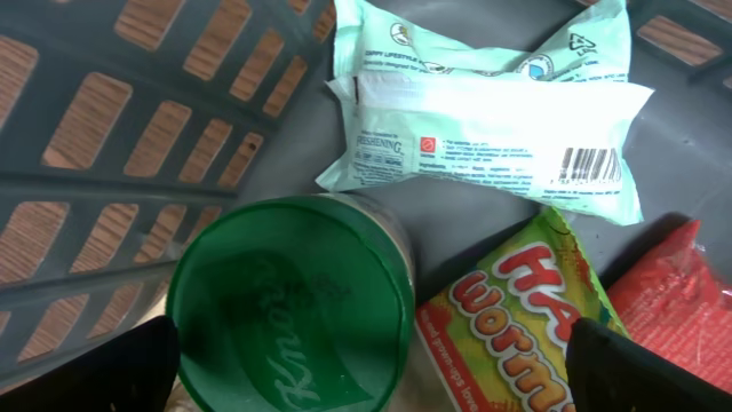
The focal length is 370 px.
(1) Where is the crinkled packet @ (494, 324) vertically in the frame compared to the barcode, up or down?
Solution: down
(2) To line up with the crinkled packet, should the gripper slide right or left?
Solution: right
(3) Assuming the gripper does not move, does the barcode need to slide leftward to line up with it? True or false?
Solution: true
